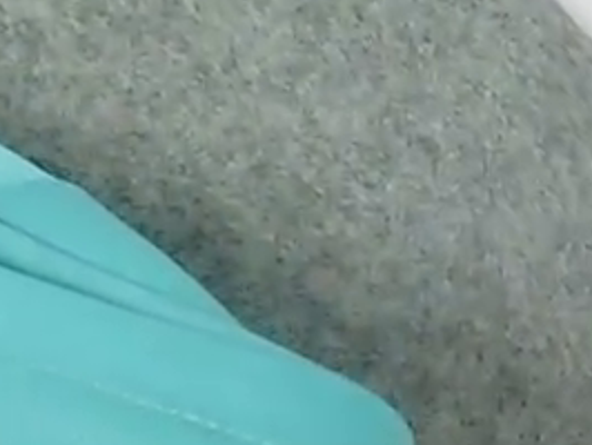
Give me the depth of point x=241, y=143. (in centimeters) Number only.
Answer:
36.2
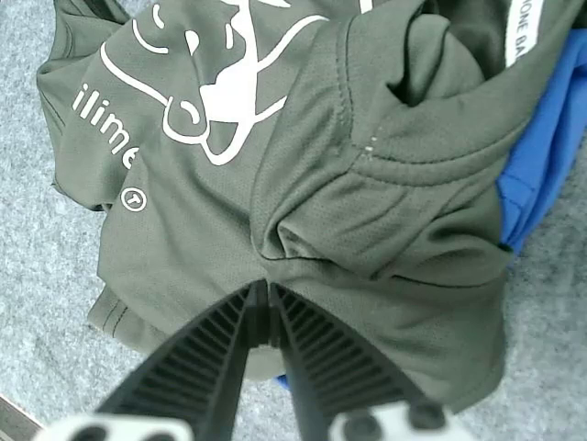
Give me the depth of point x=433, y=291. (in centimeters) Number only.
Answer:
13.6
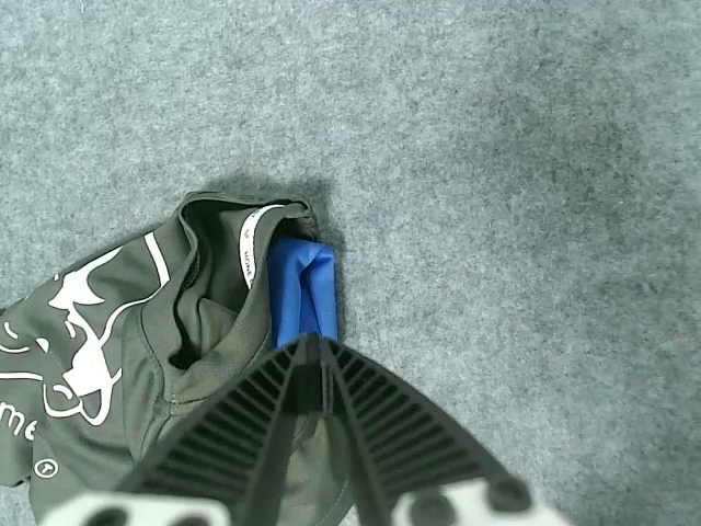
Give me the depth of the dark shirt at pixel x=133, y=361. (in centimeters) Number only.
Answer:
23.6
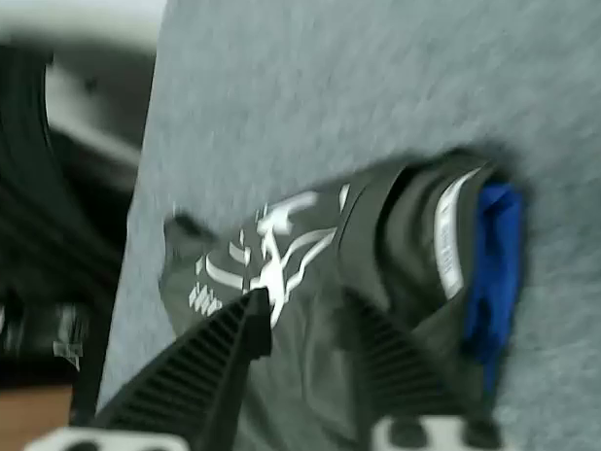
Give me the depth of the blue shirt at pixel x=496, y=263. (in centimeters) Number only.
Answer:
24.6
